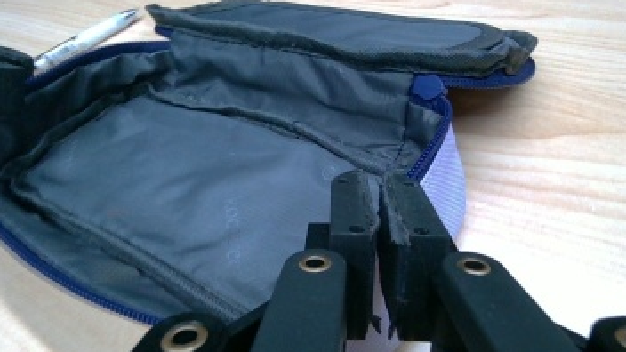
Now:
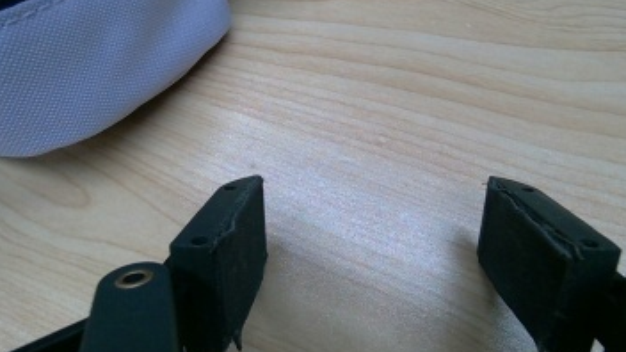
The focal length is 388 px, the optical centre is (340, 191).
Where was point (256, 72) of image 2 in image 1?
[511, 207]
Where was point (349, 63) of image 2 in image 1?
[597, 200]
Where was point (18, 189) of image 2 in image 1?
hidden
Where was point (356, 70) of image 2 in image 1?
[607, 207]
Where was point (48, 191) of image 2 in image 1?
hidden
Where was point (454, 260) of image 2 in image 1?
out of view
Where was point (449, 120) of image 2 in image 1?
out of view
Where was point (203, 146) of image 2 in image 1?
hidden
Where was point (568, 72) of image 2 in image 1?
out of view
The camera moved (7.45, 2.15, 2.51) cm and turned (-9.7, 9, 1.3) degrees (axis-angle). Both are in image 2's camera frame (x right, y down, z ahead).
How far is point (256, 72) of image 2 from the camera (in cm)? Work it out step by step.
In image 1: (511, 207)
Lens distortion: small
With the camera's turn undone = (511, 207) rotated by (9.7, -9, -1.3) degrees = (443, 139)
Shift in x = 443 - 256 = 187 px
Pixels from centre = 443 - 340 = 103 px
Depth = (focal length · move right - pixels from centre · move ahead) / shift = (388 · 7.45 - 103 · 2.51) / 187 = (2890.6 - 258.53) / 187 = 2632.07 / 187 = 14.1 cm
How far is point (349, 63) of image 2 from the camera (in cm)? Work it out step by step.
In image 1: (597, 200)
Lens distortion: small
With the camera's turn undone = (597, 200) rotated by (9.7, -9, -1.3) degrees = (519, 131)
Shift in x = 519 - 349 = 170 px
Pixels from centre = 519 - 340 = 179 px
Depth = (focal length · move right - pixels from centre · move ahead) / shift = (388 · 7.45 - 179 · 2.51) / 170 = (2890.6 - 449.29) / 170 = 2441.31 / 170 = 14.4 cm
